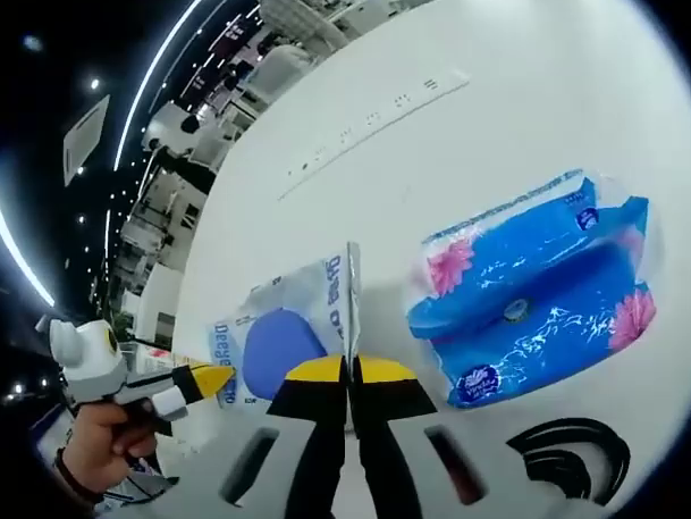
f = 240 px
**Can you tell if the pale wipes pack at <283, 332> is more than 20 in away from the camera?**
No.

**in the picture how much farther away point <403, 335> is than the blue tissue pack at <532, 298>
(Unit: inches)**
2.5 in.

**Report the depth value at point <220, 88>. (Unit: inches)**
89.7 in.

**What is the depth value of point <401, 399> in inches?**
2.9 in.

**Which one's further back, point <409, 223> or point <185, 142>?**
Point <185, 142>.

